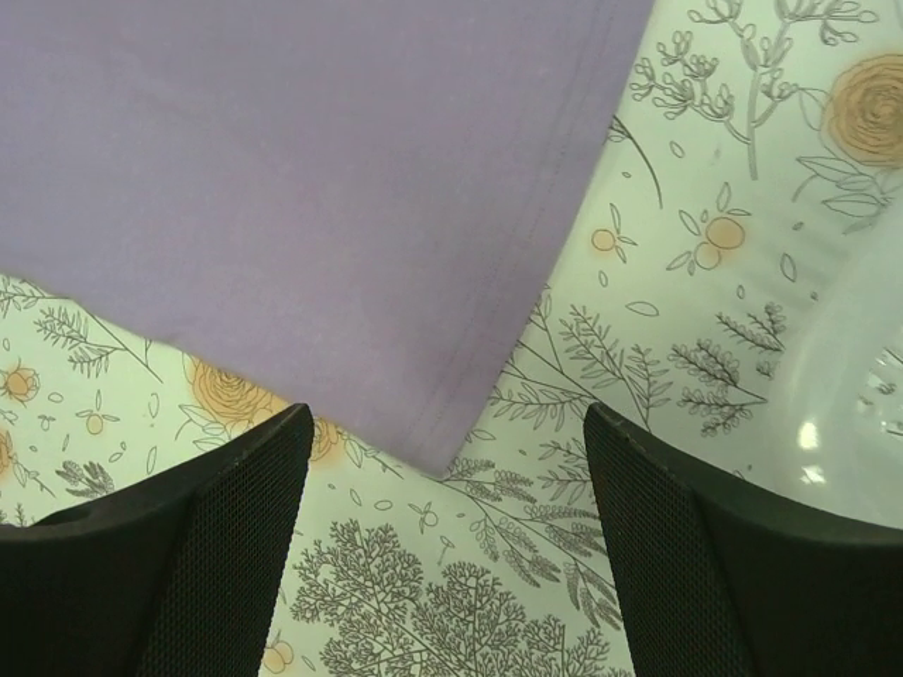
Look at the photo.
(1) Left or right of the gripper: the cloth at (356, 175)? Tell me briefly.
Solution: Hmm, left.
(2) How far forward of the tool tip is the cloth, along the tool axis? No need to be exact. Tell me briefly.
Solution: Around 117 mm to go.
